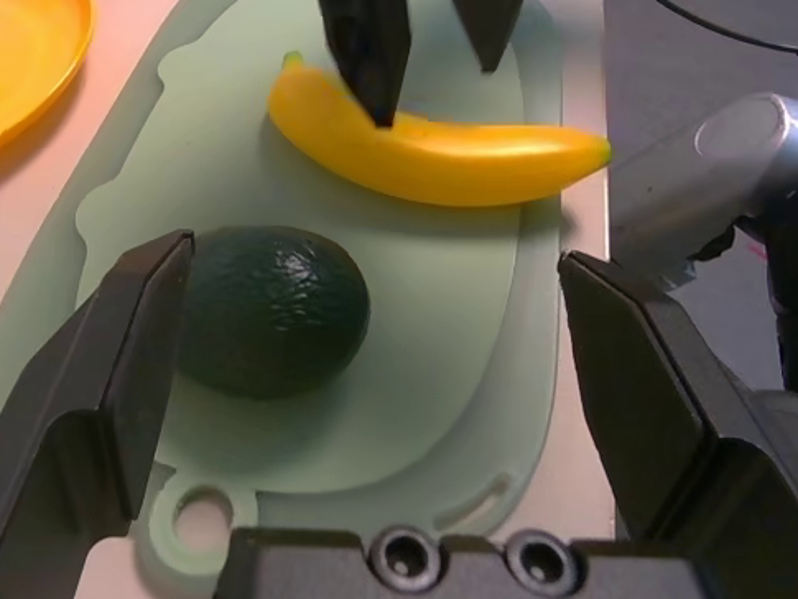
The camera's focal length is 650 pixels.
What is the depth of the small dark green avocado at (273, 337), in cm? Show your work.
Physical size ~ 5.2 cm
Edges: (267, 397), (286, 227)
Size in pixels = sqrt((286 - 267)**2 + (397 - 227)**2) = 171 px
Depth = focal length * physical size / size in pixels = 650 * 5.2 / 171 = 19.8 cm
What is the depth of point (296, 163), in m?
0.300
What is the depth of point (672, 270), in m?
0.529
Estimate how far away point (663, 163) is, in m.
0.513
